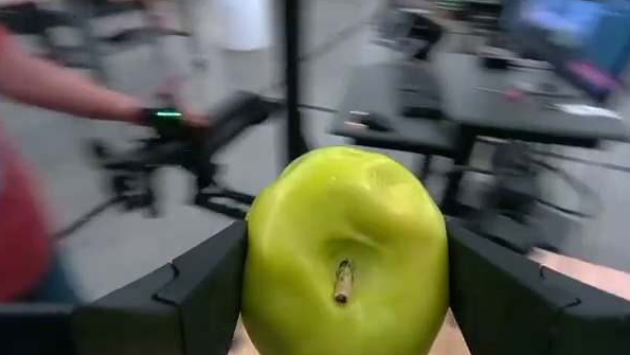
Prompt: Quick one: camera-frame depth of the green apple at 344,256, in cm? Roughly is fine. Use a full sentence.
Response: The distance between the lens and the green apple at 344,256 is 9 cm.

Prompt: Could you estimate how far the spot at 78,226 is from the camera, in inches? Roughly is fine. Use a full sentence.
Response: Relative to the camera, the spot at 78,226 sits at a depth of 76 in.

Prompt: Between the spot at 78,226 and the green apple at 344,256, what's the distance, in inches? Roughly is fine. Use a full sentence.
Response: Going straight from the spot at 78,226 to the green apple at 344,256 covers 90 in.

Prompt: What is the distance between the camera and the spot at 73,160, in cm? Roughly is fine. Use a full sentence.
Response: Relative to the camera, the spot at 73,160 sits at a depth of 238 cm.

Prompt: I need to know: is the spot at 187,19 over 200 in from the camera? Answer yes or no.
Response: no

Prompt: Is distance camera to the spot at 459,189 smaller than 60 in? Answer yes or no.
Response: yes

